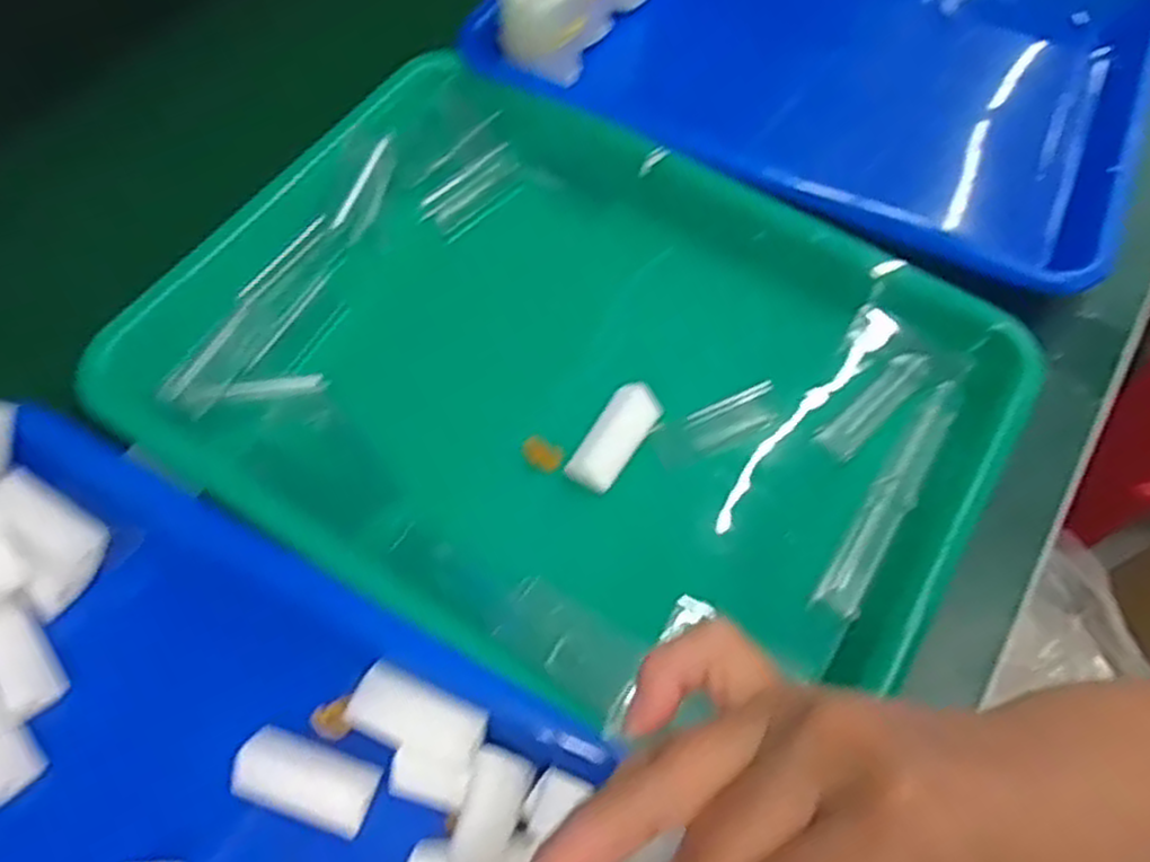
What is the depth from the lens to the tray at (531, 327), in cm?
36.9
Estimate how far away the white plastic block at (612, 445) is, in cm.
35.3
